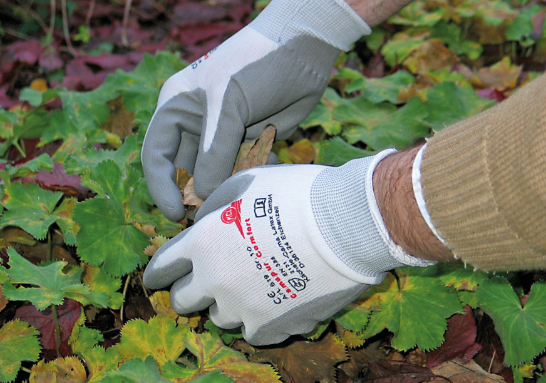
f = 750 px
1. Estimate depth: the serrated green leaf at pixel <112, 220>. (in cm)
Maybe 65.3 cm.
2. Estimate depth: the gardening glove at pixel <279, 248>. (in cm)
Maybe 56.1 cm.
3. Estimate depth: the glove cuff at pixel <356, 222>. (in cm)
Maybe 53.9 cm.
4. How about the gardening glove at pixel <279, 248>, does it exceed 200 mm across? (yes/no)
no
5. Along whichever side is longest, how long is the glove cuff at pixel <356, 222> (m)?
0.088 m end to end.
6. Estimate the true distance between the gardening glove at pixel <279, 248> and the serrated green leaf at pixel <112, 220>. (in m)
Around 0.172 m.
